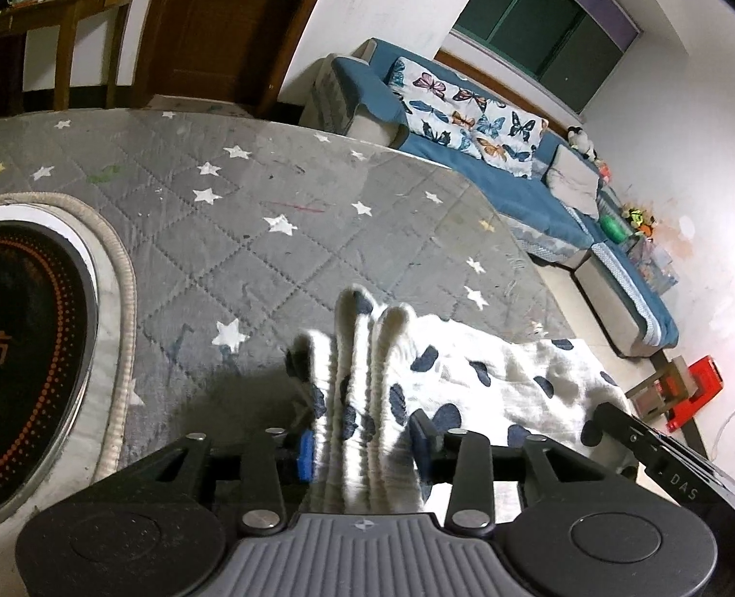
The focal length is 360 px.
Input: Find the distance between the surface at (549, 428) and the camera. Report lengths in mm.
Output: 213
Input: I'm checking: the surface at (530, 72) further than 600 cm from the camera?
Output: nope
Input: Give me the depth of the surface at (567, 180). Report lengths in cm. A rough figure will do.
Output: 232
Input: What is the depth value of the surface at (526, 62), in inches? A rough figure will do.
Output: 96
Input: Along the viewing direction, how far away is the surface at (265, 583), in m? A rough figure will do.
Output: 0.04
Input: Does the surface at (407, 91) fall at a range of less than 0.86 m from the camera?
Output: nope
